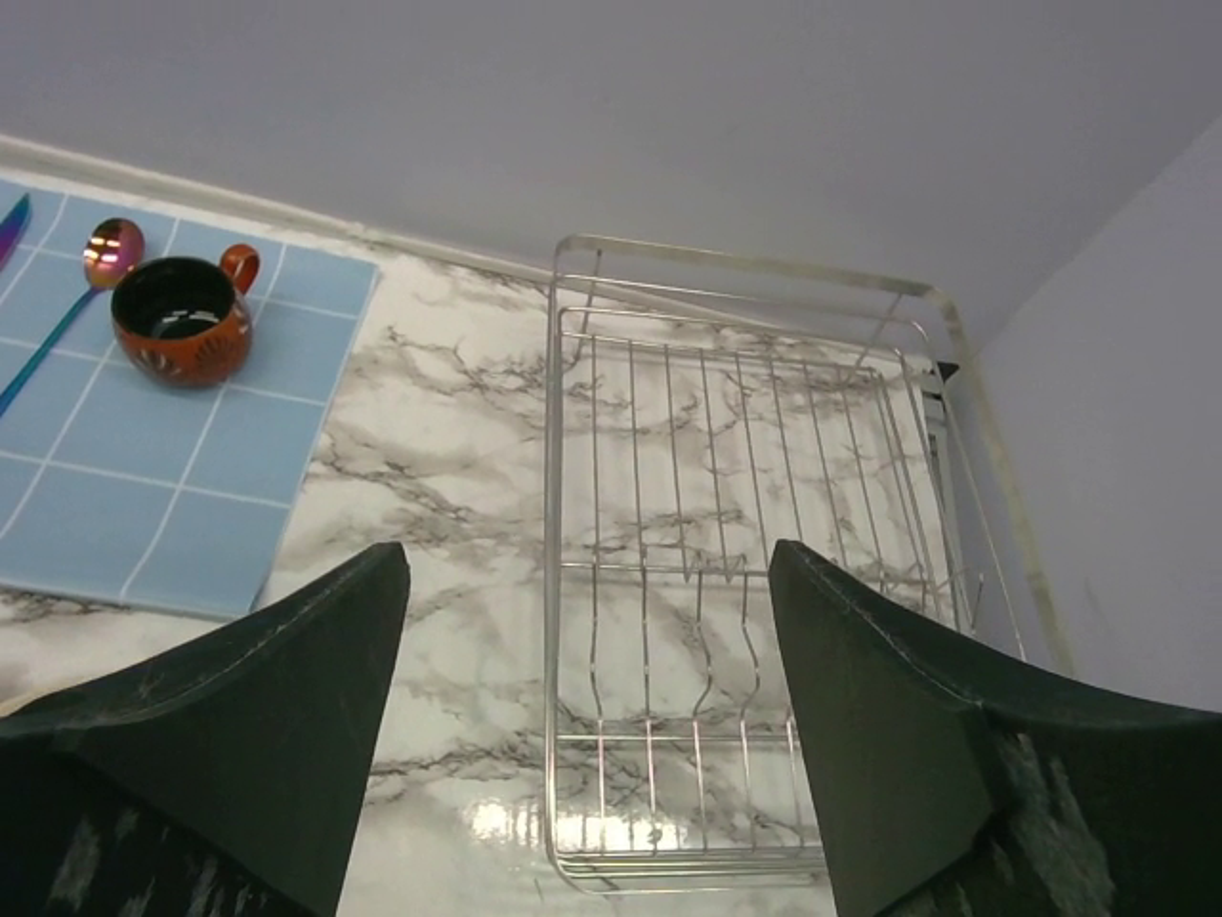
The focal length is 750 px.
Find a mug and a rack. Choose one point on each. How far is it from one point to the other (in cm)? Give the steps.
Mug: at (180, 316), depth ≈ 51.7 cm
Rack: at (711, 438), depth ≈ 59.5 cm
Difference across the image ≈ 38.7 cm
Depth difference = 59.5 - 51.7 = 7.8 cm
Straight-line distance = sqrt(difference across the image^2 + depth difference^2) = sqrt(38.7^2 + 7.8^2) = 39.5 cm
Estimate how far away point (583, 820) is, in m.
0.44
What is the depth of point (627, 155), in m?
0.55
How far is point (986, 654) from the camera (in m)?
0.09
